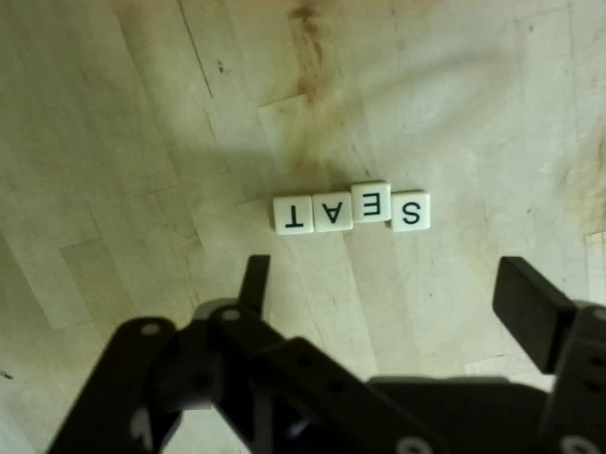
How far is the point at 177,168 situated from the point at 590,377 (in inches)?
7.17

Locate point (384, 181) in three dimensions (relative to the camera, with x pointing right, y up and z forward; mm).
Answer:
(39, 22, 224)

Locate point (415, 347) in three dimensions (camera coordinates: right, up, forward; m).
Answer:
(0.062, -0.066, 0.256)

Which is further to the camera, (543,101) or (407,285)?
(407,285)

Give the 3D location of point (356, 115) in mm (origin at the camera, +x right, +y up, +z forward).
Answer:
(24, 51, 213)

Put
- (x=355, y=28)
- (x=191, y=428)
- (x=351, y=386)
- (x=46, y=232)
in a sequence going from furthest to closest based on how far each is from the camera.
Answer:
1. (x=191, y=428)
2. (x=46, y=232)
3. (x=355, y=28)
4. (x=351, y=386)

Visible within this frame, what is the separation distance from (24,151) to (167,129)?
6.8 cm

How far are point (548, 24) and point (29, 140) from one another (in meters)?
0.237

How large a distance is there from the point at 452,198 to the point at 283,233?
84 mm

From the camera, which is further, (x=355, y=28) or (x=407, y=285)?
(x=407, y=285)

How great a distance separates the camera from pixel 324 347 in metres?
0.255

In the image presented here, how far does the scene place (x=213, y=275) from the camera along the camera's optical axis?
9.39 inches

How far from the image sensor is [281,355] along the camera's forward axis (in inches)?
3.68

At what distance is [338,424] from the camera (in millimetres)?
74

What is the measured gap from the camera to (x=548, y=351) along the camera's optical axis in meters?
0.131

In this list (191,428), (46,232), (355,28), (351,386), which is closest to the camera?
(351,386)

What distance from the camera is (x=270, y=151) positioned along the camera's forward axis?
21.8cm

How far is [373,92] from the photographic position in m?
0.210

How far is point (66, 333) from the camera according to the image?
248mm

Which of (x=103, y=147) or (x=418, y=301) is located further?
(x=418, y=301)

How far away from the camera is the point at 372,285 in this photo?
0.796ft

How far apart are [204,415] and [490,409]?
216 mm

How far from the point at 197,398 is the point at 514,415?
72 mm
